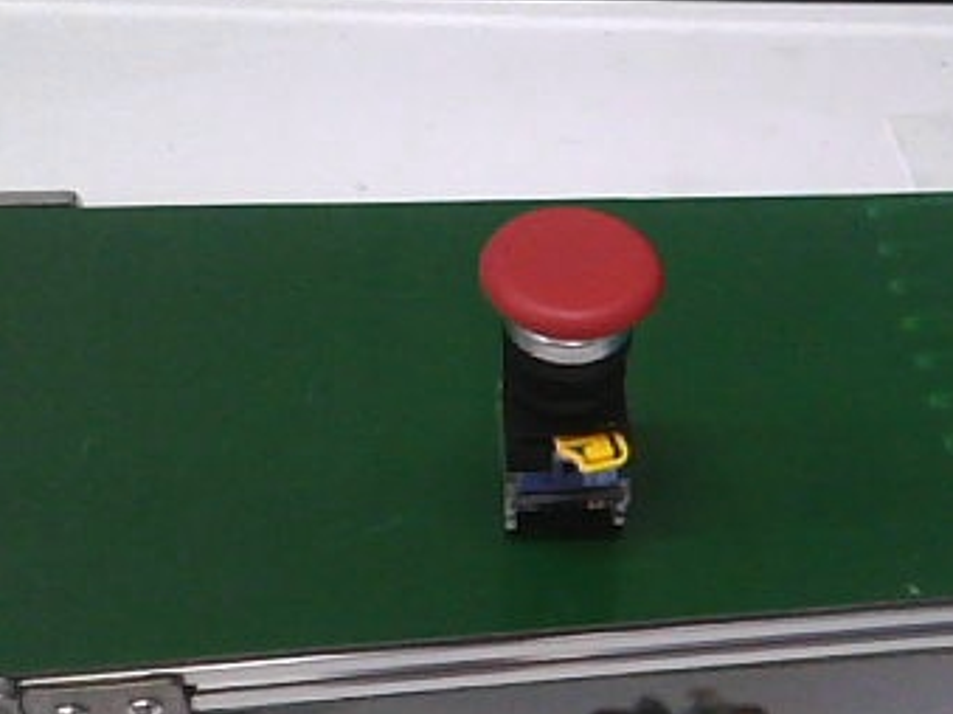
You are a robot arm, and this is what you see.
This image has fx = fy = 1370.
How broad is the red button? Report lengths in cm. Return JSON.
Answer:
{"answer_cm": 3.9}
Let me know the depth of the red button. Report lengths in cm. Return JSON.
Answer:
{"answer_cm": 29.6}
